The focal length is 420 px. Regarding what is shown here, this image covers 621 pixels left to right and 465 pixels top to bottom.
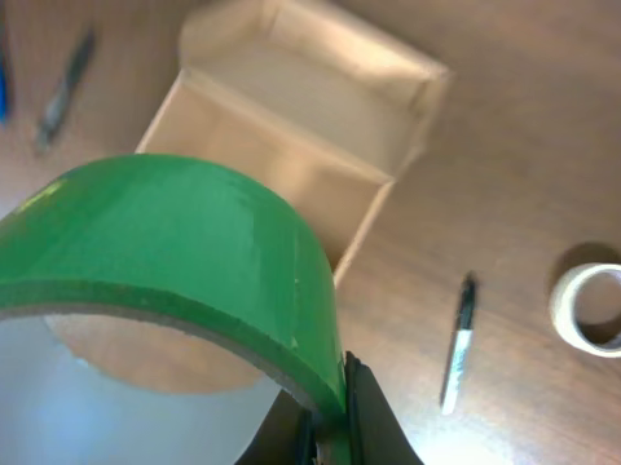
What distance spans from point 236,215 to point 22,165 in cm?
47.5

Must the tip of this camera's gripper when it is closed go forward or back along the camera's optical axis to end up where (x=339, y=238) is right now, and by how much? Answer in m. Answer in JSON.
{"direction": "forward", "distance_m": 0.335}

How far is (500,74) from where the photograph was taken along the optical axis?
1.396 ft

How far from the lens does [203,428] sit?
127 mm

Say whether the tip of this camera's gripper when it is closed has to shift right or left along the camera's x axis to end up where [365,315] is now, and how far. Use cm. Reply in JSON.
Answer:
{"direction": "right", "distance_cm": 5.2}

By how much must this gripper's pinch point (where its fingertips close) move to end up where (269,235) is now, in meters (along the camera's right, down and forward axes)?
(-0.013, -0.034, -0.007)

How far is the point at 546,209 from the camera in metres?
0.418

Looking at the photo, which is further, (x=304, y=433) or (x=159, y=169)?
(x=159, y=169)

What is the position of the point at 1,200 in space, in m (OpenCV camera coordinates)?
(-0.325, -0.034, 0.458)

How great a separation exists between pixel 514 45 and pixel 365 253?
268 millimetres

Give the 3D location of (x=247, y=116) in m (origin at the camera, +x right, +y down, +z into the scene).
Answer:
(-0.053, -0.099, 0.361)

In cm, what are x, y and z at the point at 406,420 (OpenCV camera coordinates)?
(9.9, 19.2, 42.2)

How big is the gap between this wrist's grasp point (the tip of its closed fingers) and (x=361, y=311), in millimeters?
339

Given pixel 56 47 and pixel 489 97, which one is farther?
pixel 56 47

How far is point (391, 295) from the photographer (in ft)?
1.398

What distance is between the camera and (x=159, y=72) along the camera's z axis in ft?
1.478

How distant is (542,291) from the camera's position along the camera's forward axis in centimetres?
41.6

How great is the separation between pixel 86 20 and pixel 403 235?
0.408 meters

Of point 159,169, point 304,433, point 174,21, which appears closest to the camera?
point 304,433

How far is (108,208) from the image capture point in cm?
7.6

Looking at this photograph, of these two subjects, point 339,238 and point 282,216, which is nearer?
point 282,216

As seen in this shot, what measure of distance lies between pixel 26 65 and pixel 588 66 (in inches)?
23.39

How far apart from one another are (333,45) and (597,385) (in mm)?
435

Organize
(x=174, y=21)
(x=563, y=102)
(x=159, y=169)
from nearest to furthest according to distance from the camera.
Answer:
(x=159, y=169), (x=563, y=102), (x=174, y=21)

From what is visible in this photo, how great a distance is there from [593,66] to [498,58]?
0.099 meters

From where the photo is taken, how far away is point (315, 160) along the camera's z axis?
0.404 m

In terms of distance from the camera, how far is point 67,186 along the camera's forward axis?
8.7cm
